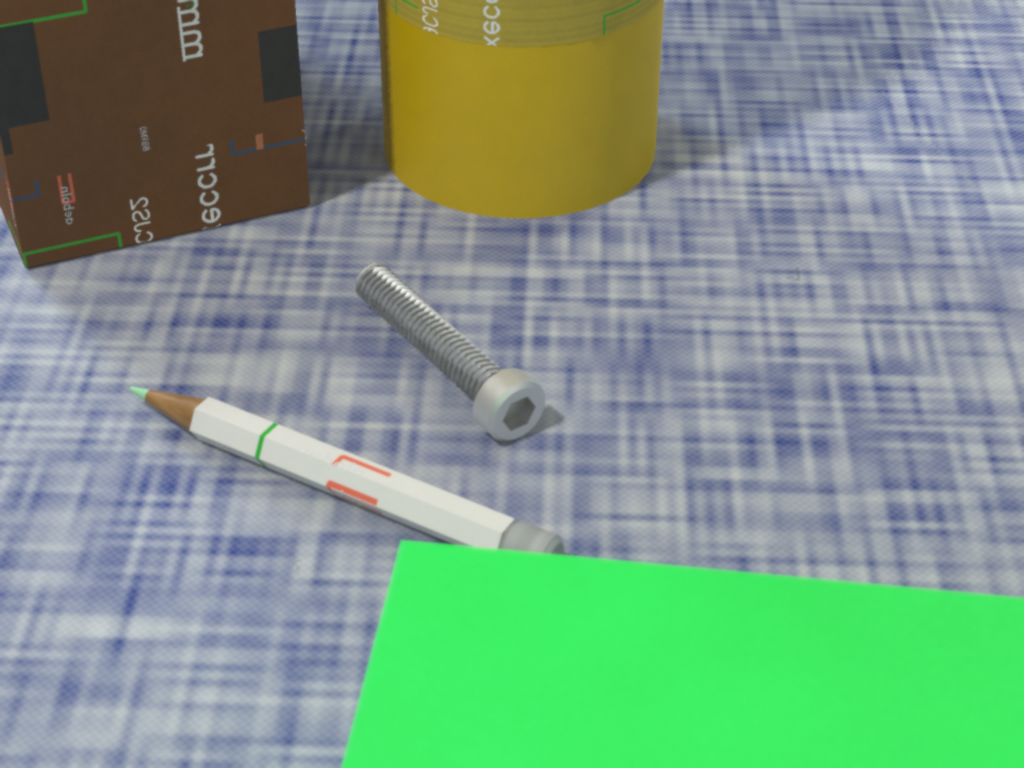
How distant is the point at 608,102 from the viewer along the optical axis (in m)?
0.386

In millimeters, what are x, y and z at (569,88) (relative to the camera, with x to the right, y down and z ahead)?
(11, -59, 379)

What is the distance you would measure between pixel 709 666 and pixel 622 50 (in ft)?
0.637

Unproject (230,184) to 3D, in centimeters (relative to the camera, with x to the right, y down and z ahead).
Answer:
(-5.8, -4.1, 38.8)

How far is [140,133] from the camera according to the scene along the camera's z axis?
0.373 m

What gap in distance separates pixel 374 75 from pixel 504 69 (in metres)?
0.077

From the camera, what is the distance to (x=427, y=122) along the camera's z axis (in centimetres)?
39.0

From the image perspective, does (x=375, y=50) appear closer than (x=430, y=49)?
No

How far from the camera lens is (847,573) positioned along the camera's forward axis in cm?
31.2

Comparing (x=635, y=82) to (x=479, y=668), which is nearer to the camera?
(x=479, y=668)

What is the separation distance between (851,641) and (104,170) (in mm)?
210

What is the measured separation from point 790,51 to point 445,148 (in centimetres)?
10.7

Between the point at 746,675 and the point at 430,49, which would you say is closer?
the point at 746,675

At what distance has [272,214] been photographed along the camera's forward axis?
397mm

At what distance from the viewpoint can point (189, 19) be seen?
0.363 m

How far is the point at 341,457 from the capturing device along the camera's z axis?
0.323 meters

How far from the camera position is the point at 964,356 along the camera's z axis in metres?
0.359
